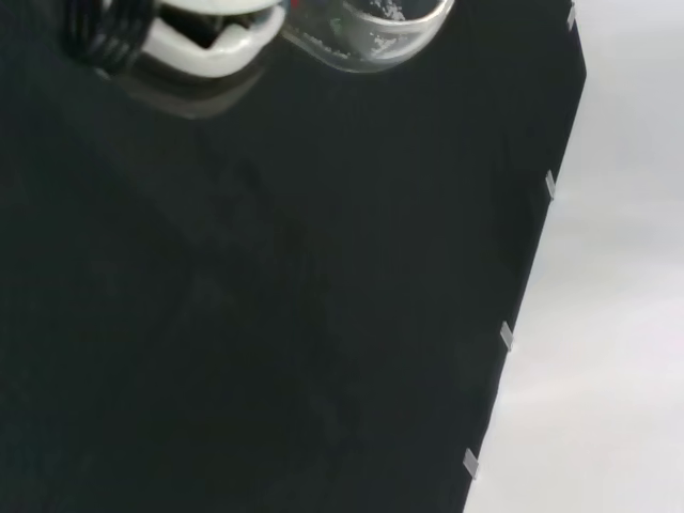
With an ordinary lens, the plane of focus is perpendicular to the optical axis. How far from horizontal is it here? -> ~56 deg.
